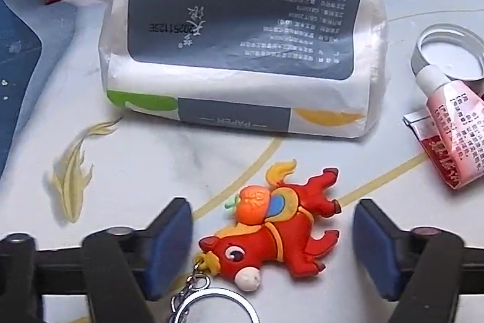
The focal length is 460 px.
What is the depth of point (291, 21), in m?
0.185
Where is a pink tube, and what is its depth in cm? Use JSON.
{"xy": [463, 132], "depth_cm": 16.5}
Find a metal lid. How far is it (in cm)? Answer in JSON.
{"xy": [454, 51], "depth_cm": 22.5}
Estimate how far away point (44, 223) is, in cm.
16.1
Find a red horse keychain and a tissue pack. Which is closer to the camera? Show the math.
Red horse keychain: pixel (278, 237), depth ≈ 15.0 cm
Tissue pack: pixel (241, 33), depth ≈ 18.3 cm
Comparison: 15.0 < 18.3
Closer: red horse keychain
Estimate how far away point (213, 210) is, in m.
0.169
